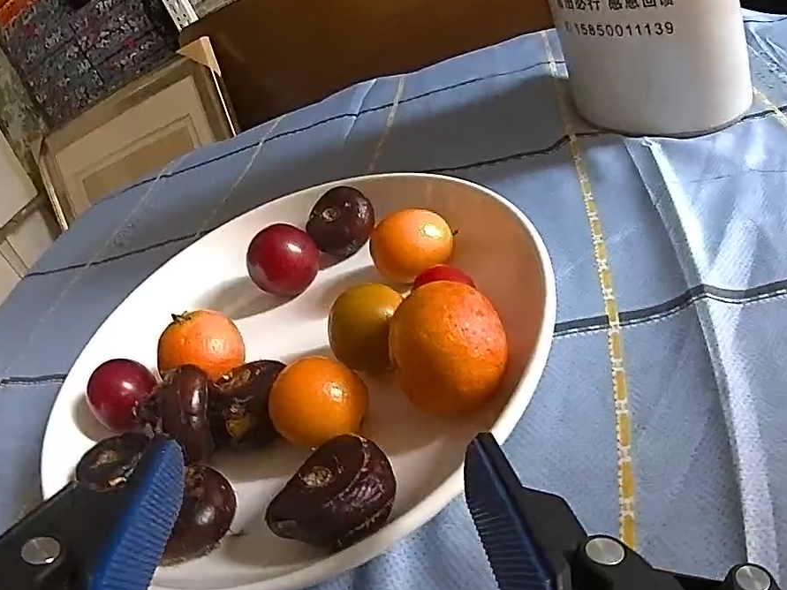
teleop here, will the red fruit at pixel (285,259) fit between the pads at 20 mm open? no
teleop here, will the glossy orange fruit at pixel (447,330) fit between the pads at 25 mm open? no
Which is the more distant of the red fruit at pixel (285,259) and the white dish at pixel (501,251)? red fruit
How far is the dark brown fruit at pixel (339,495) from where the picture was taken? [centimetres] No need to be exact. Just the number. 16
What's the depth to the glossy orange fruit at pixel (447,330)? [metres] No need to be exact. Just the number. 0.18
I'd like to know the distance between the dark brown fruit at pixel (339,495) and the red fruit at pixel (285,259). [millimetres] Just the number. 158
